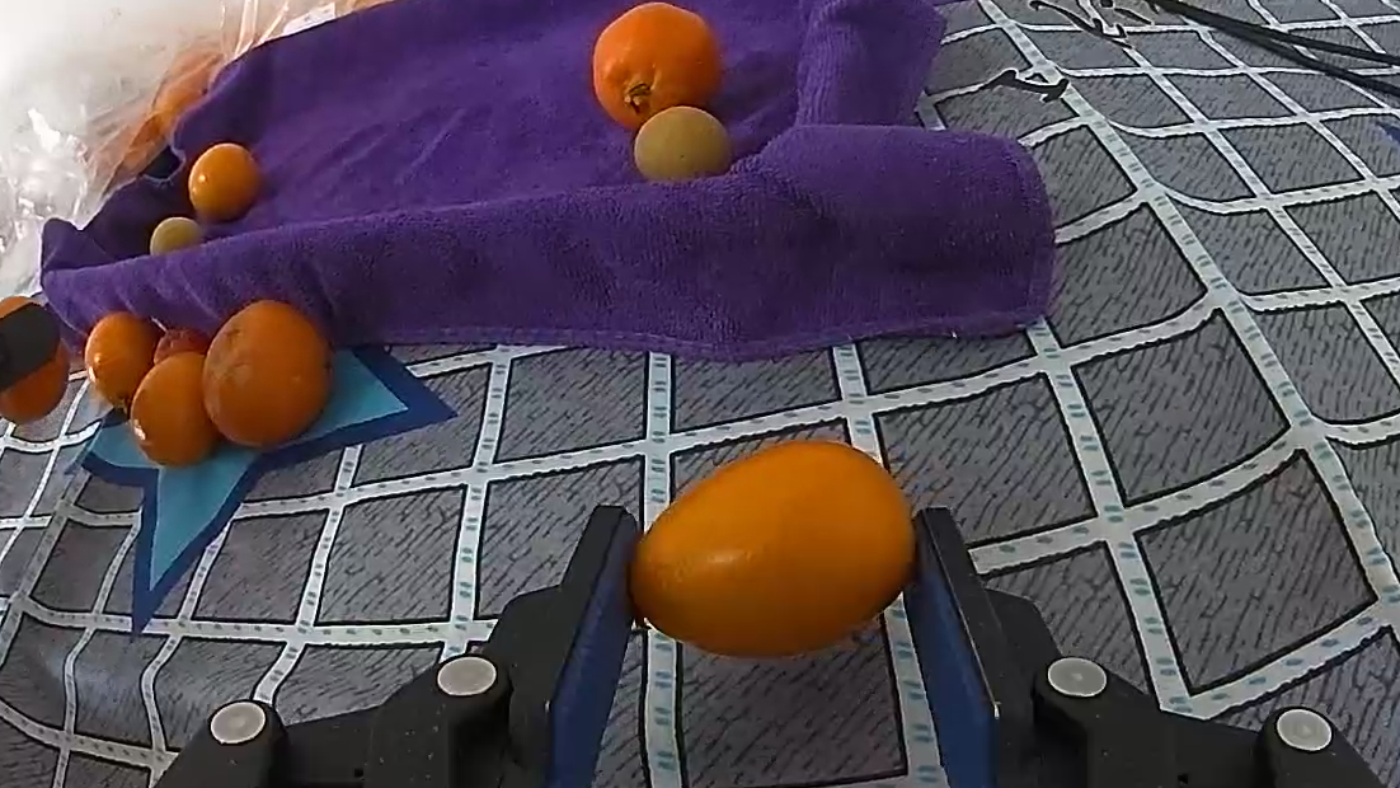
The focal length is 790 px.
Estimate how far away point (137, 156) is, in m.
0.379
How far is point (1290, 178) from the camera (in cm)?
18.3
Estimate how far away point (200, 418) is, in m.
0.178
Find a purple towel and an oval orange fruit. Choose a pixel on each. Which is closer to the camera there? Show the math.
Purple towel: pixel (449, 177), depth ≈ 25.7 cm
Oval orange fruit: pixel (788, 544), depth ≈ 9.7 cm
Depths: 9.7 < 25.7
Closer: oval orange fruit
